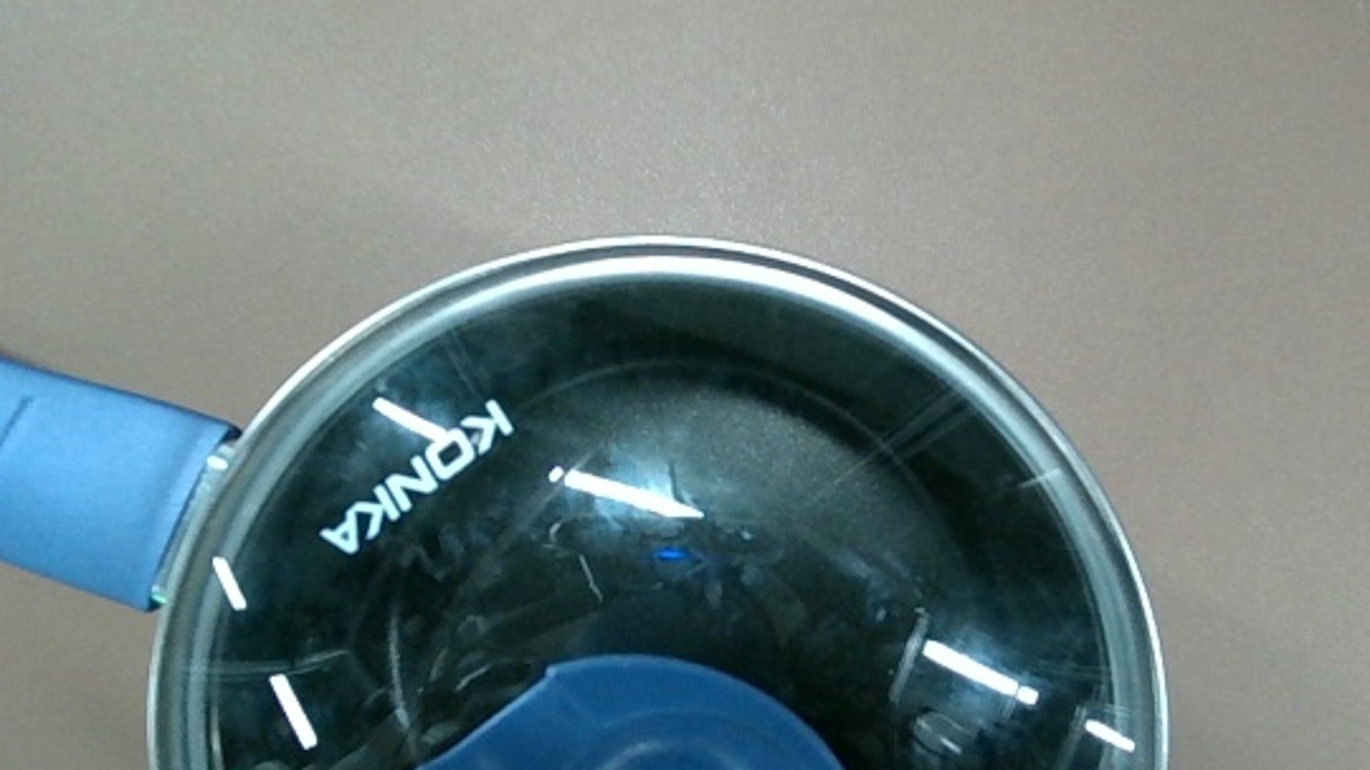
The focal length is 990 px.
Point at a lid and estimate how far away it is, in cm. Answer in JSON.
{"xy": [720, 459], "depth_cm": 17.2}
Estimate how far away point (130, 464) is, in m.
0.177
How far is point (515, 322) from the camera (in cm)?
16.4
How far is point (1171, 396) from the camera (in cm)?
24.7
